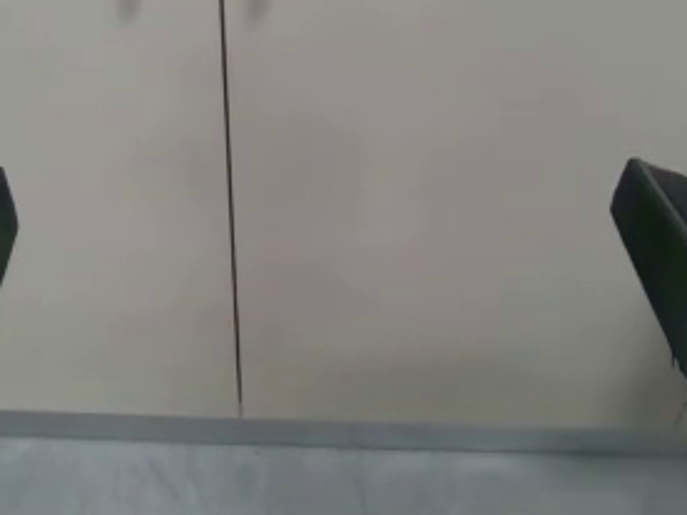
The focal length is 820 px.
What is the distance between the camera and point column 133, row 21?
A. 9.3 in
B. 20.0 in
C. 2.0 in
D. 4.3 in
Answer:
B
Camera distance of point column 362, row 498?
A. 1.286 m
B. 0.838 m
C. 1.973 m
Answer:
B
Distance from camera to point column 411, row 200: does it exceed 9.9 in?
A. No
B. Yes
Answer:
B
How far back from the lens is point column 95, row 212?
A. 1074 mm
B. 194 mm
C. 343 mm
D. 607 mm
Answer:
D
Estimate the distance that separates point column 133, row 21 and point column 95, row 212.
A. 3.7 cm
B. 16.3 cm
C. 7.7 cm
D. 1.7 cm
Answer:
B
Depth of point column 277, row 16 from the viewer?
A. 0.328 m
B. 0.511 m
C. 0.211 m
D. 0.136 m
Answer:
B
